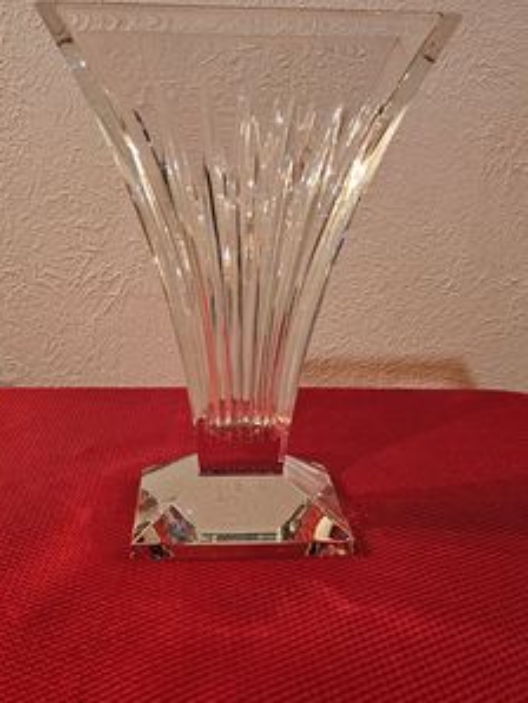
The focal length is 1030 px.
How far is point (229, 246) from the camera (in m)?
0.506
